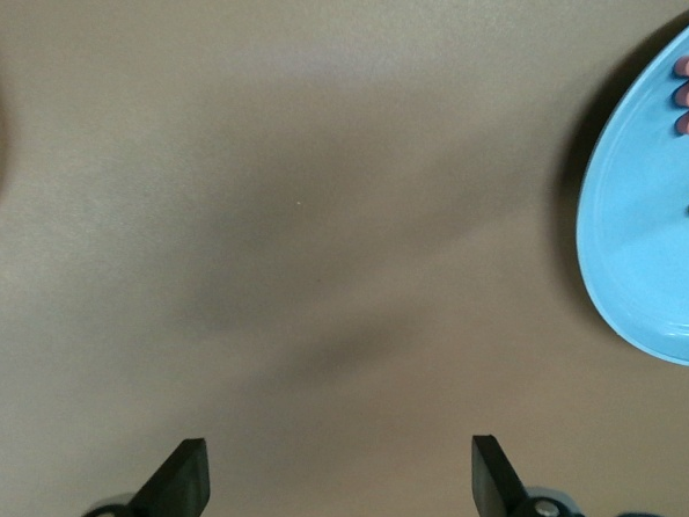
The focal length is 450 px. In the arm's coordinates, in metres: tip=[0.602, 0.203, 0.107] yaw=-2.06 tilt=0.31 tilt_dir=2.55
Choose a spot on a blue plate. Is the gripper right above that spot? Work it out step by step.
Blue plate: at (660, 266)
Where the gripper would land: (356, 304)
Error right in the image ≈ 0.169 m
Error up in the image ≈ 0.027 m
Image right, in the arm's axes = (cos(yaw), sin(yaw)) = (cos(-2.06), sin(-2.06)) = (-0.470, -0.883)
Image up, in the arm's axes = (-sin(yaw), cos(yaw)) = (0.883, -0.470)
Move = error right × image right + error up × image up = 0.169 × (-0.470, -0.883) + 0.027 × (0.883, -0.470) = (-0.056, -0.162) m
Goal = tip + move = (0.602, 0.203) + (-0.056, -0.162) = (0.546, 0.041) m
Distance to move = √((-0.056)² + (-0.162)²) = 0.171 m
Lined up (within 0.02 m)? 0.171 ≥ 0.02, so no
